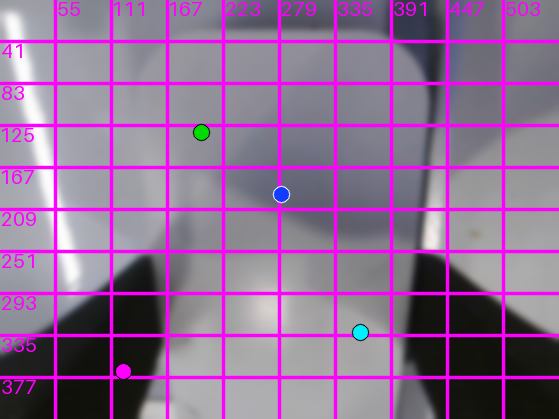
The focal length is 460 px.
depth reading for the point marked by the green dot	9.8 centimetres
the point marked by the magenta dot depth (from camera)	9.5 centimetres
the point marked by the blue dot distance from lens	10.0 centimetres
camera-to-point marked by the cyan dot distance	11.3 centimetres
